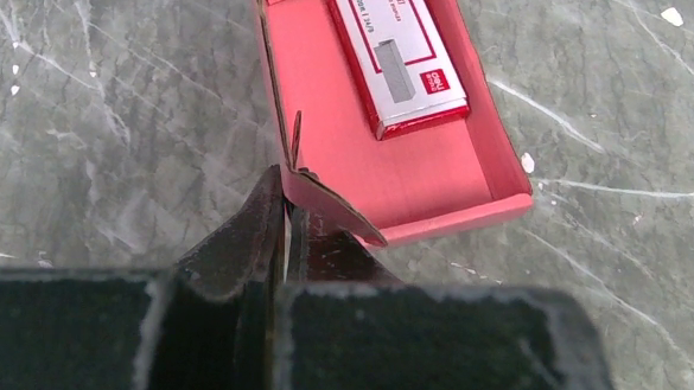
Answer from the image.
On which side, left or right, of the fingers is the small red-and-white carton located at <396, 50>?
right
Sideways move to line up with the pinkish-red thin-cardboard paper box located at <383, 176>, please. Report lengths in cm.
right 3.3 cm
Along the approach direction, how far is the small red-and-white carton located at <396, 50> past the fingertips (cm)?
~7.6 cm
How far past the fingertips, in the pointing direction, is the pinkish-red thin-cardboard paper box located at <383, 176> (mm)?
~34 mm
